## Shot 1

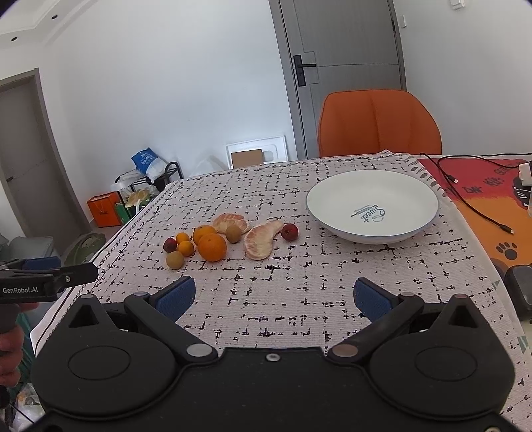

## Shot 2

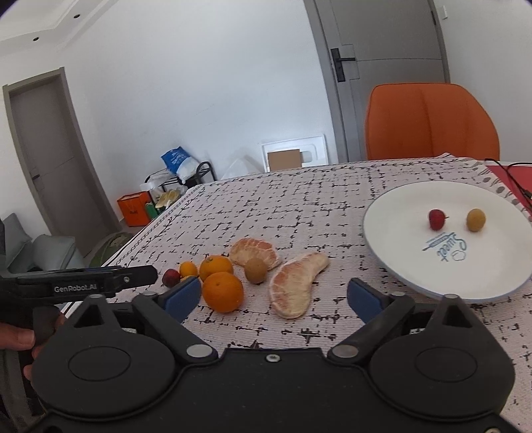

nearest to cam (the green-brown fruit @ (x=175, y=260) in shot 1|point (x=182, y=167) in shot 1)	The green-brown fruit @ (x=175, y=260) in shot 1.
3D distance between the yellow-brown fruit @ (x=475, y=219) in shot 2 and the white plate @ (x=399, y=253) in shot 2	0.11 m.
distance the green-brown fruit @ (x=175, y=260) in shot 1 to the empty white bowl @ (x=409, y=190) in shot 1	0.38 m.
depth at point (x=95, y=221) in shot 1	2.20 m.
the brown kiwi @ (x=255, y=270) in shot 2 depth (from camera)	0.26 m.
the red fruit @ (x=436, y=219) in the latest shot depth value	0.24 m.
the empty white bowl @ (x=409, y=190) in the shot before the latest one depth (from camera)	0.37 m.
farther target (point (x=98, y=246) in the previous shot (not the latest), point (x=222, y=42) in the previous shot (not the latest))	Point (x=98, y=246) in the previous shot (not the latest).
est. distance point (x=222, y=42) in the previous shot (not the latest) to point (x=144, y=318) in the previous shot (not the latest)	1.90 m.
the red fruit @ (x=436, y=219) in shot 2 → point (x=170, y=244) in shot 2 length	0.38 m.
